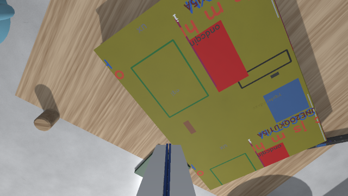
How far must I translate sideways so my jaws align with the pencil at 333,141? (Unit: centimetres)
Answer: 21.1 cm to the right.
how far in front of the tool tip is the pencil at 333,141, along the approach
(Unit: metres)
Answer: 0.101 m.
